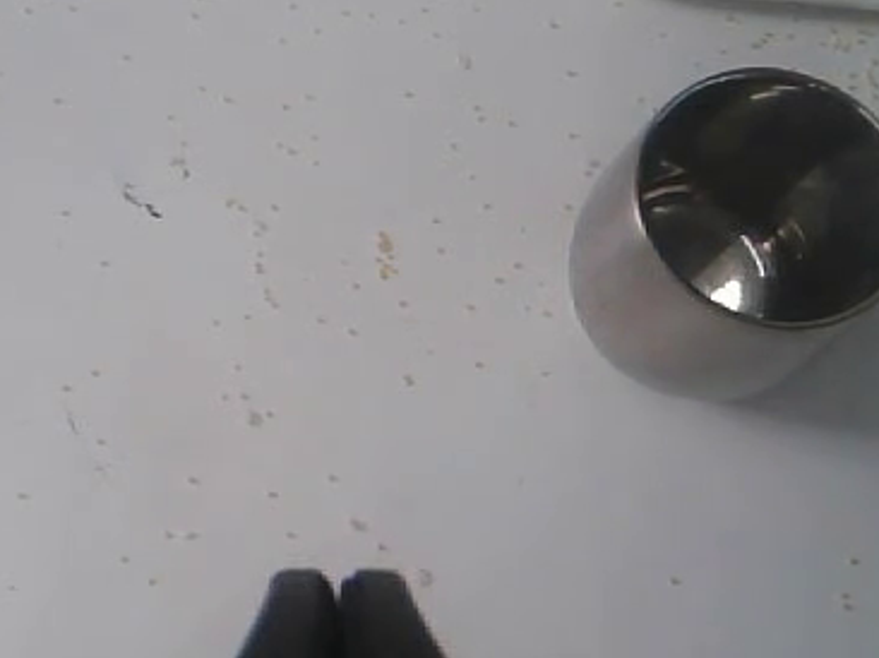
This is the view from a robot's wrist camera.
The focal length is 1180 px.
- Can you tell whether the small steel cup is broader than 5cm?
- yes
